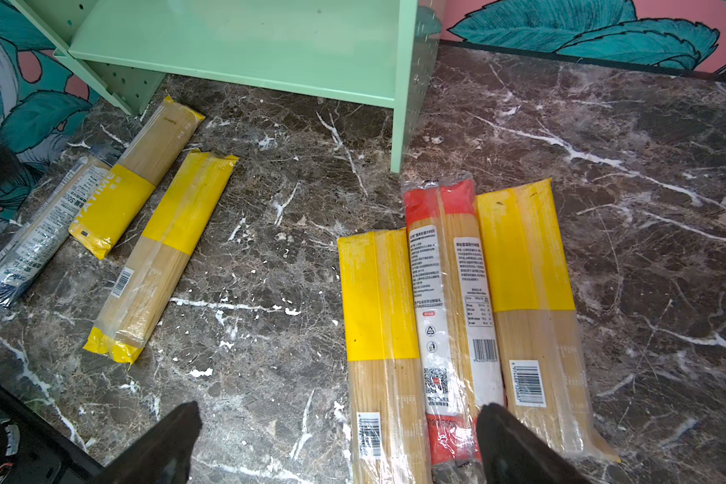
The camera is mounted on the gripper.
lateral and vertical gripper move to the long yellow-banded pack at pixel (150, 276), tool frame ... left: 24.8 centimeters, down: 10.4 centimeters
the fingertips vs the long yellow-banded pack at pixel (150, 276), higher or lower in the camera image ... lower
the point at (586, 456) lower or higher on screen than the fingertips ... lower
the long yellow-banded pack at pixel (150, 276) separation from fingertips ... 38.0 centimeters
